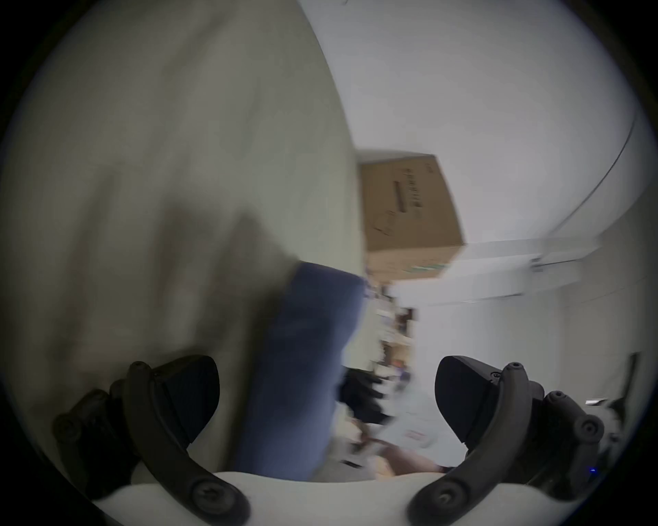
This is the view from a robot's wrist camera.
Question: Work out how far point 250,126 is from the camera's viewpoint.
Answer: Approx. 0.103 meters.

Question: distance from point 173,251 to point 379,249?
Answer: Approx. 0.847 meters.

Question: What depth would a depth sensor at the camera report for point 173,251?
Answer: Approx. 0.062 meters.

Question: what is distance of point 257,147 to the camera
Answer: Approx. 0.114 meters.

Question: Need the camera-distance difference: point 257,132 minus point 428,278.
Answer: Approx. -1.132 meters.

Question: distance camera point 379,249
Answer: Approx. 0.855 meters.

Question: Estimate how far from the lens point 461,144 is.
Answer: Approx. 0.819 meters.

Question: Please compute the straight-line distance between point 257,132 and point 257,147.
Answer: Approx. 0.012 meters.

